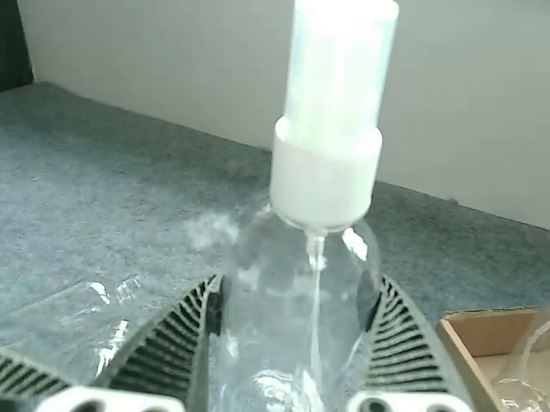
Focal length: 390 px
Q1. I'm trying to tell which is farther from the camera, the point at <120, 288> or the point at <120, 222>.
1. the point at <120, 222> 2. the point at <120, 288>
A1. 1.

Q2. Quick one: depth of the point at <252, 169>?
1. 71.0 cm 2. 47.3 cm 3. 106.6 cm
A2. 2.

Q3. What's the camera's distance to the point at <518, 179>?
1. 67.6 cm 2. 42.9 cm 3. 27.3 cm 4. 106.4 cm
A3. 2.

Q4. What is the depth value of the point at <164, 362>?
1. 4.4 cm 2. 8.6 cm
A4. 2.

Q5. The point at <518, 179> from the point at <164, 362>, distance?
1. 20.9 cm 2. 45.0 cm 3. 96.9 cm 4. 9.7 cm
A5. 2.

Q6. please estimate depth for the point at <473, 113>
1. 77.9 cm 2. 42.3 cm
A6. 2.

